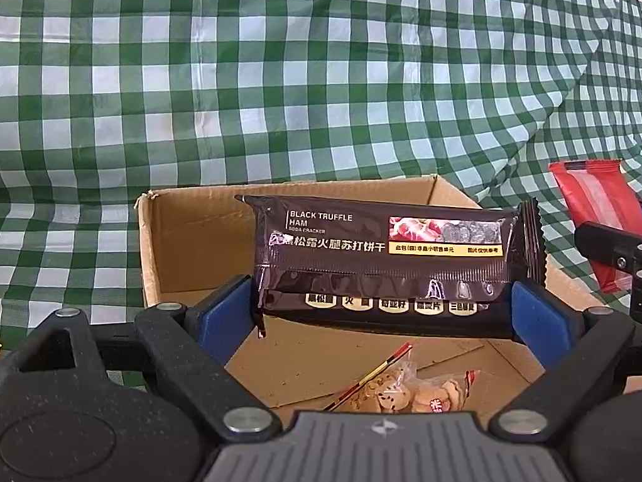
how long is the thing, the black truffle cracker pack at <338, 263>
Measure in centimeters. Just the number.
8.5
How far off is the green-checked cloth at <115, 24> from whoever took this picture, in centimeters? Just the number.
45.0
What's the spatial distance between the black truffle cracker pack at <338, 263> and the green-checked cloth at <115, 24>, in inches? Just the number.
18.7
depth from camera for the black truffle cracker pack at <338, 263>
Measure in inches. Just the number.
5.3
